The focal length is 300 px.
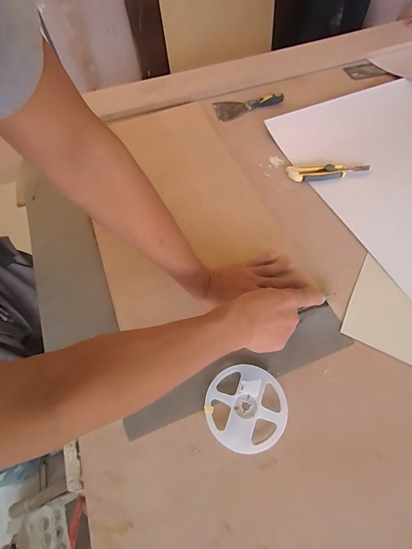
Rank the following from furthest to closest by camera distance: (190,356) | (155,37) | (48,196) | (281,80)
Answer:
(155,37)
(281,80)
(48,196)
(190,356)

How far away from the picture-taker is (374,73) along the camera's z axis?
0.929 m

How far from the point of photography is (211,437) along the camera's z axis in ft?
1.503

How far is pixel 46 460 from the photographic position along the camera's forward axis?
118.7 cm

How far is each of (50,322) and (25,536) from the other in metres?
0.869

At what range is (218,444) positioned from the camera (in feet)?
1.483

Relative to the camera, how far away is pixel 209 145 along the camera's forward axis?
30.76 inches

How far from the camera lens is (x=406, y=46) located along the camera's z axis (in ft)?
3.240

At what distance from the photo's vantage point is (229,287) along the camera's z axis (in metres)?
0.515

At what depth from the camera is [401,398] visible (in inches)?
18.63

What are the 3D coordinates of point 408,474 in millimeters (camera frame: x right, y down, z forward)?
(282, 279, 422)

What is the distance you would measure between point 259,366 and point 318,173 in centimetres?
47.1

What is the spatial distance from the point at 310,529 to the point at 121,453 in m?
0.279

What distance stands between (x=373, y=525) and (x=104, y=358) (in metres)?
0.415

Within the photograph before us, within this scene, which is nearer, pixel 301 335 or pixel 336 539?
pixel 336 539

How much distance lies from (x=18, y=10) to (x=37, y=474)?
4.614 feet

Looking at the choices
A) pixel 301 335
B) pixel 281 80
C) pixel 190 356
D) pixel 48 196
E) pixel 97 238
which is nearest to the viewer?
pixel 190 356

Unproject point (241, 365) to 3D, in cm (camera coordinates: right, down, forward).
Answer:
(5.9, 15.0, 49.9)

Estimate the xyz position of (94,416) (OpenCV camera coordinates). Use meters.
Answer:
(-0.099, 0.126, 0.268)

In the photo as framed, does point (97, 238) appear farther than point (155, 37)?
No

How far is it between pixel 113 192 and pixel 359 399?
0.473 m

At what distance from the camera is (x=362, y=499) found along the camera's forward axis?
411mm

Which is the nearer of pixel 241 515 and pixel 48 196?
pixel 241 515
